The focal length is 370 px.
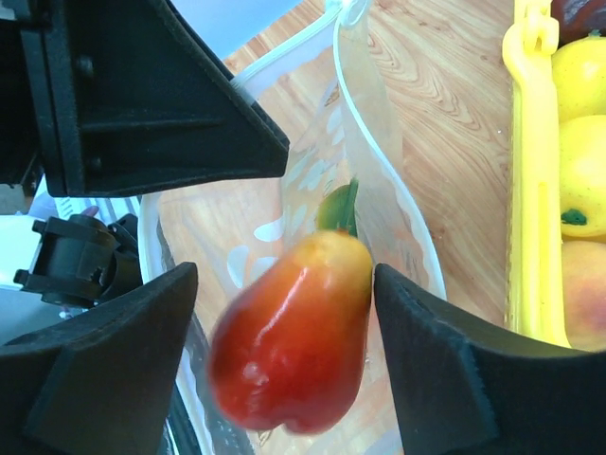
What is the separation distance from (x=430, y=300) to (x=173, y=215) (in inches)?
17.50

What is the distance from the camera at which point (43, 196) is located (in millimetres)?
575

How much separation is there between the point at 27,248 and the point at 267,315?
1.012 ft

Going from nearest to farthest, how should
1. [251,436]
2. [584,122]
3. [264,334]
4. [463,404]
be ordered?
[463,404], [264,334], [584,122], [251,436]

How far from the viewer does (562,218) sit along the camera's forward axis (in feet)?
0.802

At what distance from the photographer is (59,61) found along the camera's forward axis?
0.300 feet

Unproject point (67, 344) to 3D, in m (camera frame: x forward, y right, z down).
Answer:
(0.071, -0.045, 0.023)

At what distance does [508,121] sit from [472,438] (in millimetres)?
408

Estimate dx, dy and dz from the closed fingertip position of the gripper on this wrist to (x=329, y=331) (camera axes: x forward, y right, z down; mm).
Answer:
(-22, 16, 17)

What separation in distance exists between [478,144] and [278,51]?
335mm

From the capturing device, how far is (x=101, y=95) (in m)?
0.112

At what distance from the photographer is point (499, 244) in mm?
356

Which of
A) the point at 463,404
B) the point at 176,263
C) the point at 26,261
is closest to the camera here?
the point at 463,404

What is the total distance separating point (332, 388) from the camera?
129 millimetres

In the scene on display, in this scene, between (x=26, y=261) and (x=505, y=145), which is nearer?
(x=26, y=261)

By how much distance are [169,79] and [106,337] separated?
3.18 inches

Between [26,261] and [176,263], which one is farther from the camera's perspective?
[176,263]

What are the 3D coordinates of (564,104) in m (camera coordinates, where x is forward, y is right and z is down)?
(0.266, 0.193, -0.088)

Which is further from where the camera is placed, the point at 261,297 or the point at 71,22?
the point at 261,297

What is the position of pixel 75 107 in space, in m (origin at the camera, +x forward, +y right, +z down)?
(0.099, -0.061, -0.032)

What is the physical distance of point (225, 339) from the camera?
129 millimetres

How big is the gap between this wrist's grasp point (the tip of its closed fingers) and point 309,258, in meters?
0.020

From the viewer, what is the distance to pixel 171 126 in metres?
0.124

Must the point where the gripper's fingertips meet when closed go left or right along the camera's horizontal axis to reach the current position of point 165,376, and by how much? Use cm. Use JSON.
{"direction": "left", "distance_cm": 3.6}

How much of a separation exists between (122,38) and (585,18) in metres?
0.333

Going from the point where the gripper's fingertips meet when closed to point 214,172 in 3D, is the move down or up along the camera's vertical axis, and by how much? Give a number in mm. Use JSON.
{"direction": "up", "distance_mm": 40}

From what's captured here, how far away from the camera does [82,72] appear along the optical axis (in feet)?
0.331
